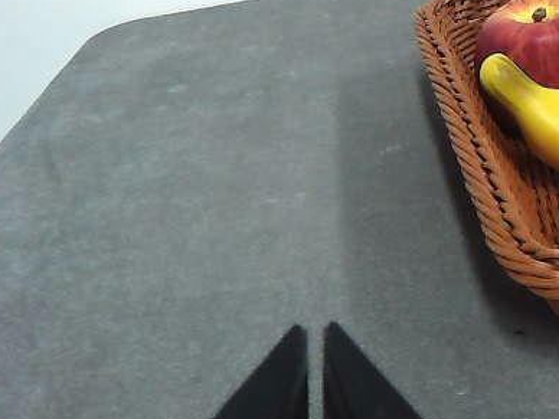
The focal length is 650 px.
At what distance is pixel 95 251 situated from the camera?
0.374 meters

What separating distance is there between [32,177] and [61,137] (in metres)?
0.058

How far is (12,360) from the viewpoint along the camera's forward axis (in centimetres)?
31.4

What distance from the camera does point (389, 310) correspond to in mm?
289

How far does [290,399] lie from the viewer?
0.310 ft

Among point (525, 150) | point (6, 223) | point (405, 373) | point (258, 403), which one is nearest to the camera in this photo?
point (258, 403)

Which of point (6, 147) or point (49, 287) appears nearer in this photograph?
point (49, 287)

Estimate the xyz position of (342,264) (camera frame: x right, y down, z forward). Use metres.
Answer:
(0.031, 0.027, 0.321)

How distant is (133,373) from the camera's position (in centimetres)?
29.0

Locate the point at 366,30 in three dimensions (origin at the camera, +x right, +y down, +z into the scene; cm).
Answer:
(7.8, -16.1, 57.9)

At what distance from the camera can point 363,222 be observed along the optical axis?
34.4 centimetres

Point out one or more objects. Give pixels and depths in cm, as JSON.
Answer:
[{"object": "red apple", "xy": [546, 41], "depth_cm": 31.3}]

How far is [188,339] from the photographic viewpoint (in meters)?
0.301

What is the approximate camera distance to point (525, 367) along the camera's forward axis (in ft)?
0.816

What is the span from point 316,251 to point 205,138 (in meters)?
0.162

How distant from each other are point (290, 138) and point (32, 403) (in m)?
0.226

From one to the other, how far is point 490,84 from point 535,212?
0.066 m

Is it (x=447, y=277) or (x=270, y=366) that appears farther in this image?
(x=447, y=277)
